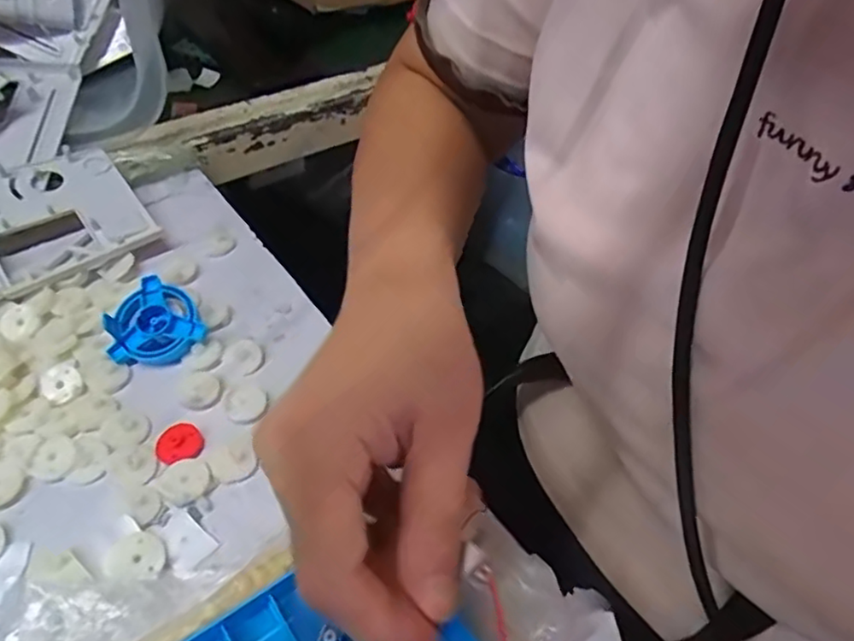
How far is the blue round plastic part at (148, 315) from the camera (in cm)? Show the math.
Edge pixels: (103, 325), (205, 325)
Actual size ≈ 6.1 cm
Size in pixels = 205 - 103 = 102 px
Focal length ≈ 620 px
Depth = focal length * actual size / size in pixels = 620 * 6.1 / 102 = 37.1 cm
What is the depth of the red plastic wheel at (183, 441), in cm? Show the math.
Edge pixels: (155, 444), (204, 444)
Actual size ≈ 2.6 cm
Size in pixels = 204 - 155 = 49 px
Depth = focal length * actual size / size in pixels = 620 * 2.6 / 49 = 32.9 cm
